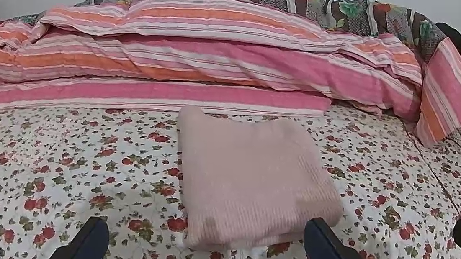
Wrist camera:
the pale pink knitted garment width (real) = 196 millimeters
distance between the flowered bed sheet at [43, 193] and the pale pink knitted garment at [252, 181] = 307 millimeters
